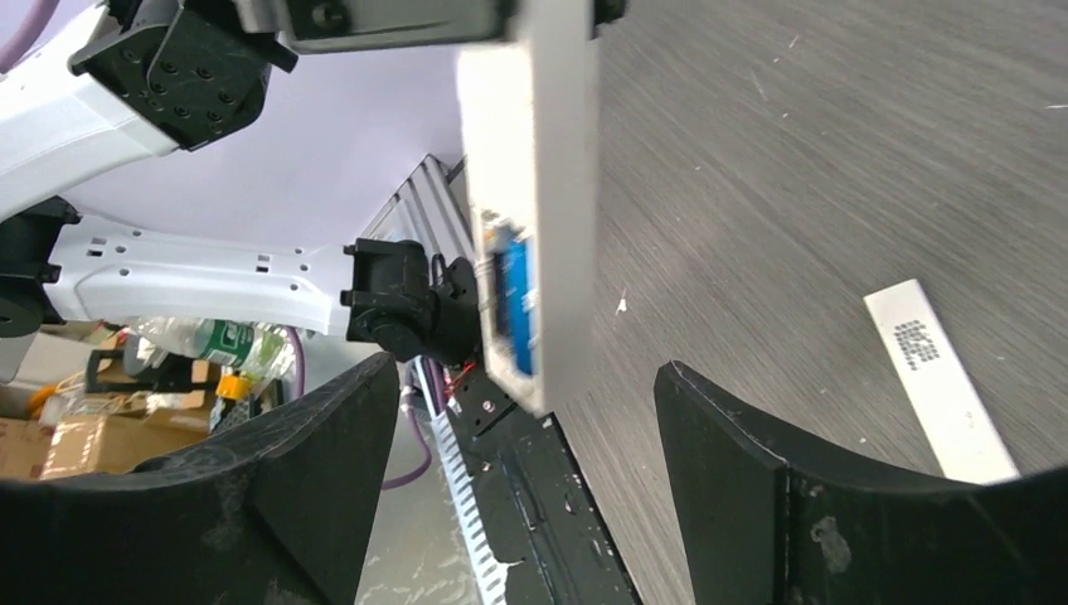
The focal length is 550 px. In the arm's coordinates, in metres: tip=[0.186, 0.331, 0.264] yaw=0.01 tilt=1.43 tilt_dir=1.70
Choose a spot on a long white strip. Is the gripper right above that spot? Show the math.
Long white strip: pixel (972, 456)
Going straight down, the gripper lands at: (538, 371)
Gap right in the picture ~ 0.086 m
Gap up in the picture ~ 0.007 m (as if seen from straight overhead; perspective puts the point's pixel below the landing spot)
Picture right, in the arm's axes = (cos(yaw), sin(yaw)) = (cos(0.01), sin(0.01)) = (1.000, 0.010)
Picture up, in the arm's axes = (-sin(yaw), cos(yaw)) = (-0.010, 1.000)
Move = gap right * picture right + gap up * picture up = 0.086 * (1.000, 0.010) + 0.007 * (-0.010, 1.000) = (0.086, 0.008) m
New position = tip + move = (0.186, 0.331) + (0.086, 0.008) = (0.272, 0.339) m
Length of the move = sqrt(0.086**2 + 0.008**2) = 0.086 m
Lined up (within 0.02 m)? 0.086 >= 0.02, so no
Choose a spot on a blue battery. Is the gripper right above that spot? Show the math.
Blue battery: pixel (516, 276)
Going straight down, the gripper lands at: (538, 371)
Gap right in the picture ~ 0.008 m (as if seen from straight overhead; perspective puts the point's pixel left of the landing spot)
Gap up in the picture ~ 0.019 m
Picture right, in the arm's axes = (cos(yaw), sin(yaw)) = (cos(0.01), sin(0.01)) = (1.000, 0.010)
Picture up, in the arm's axes = (-sin(yaw), cos(yaw)) = (-0.010, 1.000)
Move = gap right * picture right + gap up * picture up = 0.008 * (1.000, 0.010) + 0.019 * (-0.010, 1.000) = (0.008, 0.019) m
New position = tip + move = (0.186, 0.331) + (0.008, 0.019) = (0.194, 0.350) m
Length of the move = sqrt(0.008**2 + 0.019**2) = 0.021 m
Lined up (within 0.02 m)? 0.021 >= 0.02, so no
